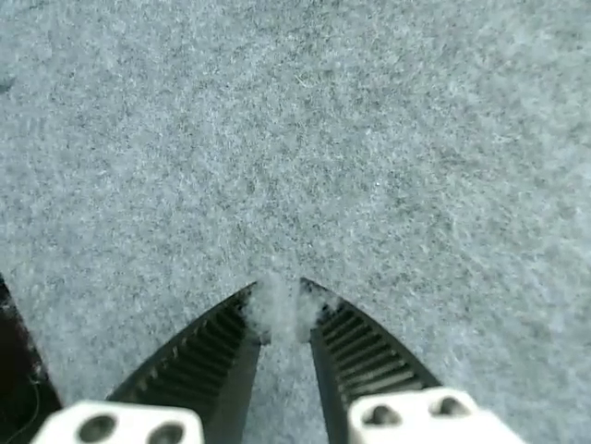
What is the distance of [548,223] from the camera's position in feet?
0.420

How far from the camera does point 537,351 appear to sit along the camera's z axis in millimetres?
123

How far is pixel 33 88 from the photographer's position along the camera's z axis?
0.185 metres

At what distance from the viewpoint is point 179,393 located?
0.280 ft

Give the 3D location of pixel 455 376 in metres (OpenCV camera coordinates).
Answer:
(0.048, 0.046, 0.125)

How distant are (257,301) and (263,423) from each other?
0.047m

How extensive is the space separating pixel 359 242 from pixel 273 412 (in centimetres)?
6.2

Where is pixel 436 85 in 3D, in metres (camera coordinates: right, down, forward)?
(0.048, -0.046, 0.143)

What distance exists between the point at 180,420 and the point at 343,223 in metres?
0.085

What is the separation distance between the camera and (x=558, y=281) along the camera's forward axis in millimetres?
125

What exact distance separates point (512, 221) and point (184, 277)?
0.367ft

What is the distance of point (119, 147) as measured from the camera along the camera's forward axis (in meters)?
0.168

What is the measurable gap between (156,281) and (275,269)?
46mm

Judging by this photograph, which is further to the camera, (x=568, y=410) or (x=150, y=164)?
(x=150, y=164)

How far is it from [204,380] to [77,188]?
115 mm

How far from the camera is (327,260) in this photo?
5.53 inches

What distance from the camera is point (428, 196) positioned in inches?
5.39

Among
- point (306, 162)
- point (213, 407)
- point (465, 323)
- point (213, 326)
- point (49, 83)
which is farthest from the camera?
point (49, 83)

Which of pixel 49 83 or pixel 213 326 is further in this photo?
pixel 49 83

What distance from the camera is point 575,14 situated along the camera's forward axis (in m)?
0.136

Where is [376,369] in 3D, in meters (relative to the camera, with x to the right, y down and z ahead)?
(0.018, 0.032, 0.091)

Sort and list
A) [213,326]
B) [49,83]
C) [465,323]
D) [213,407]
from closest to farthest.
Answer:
[213,407] < [213,326] < [465,323] < [49,83]

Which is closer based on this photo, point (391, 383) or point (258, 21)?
point (391, 383)
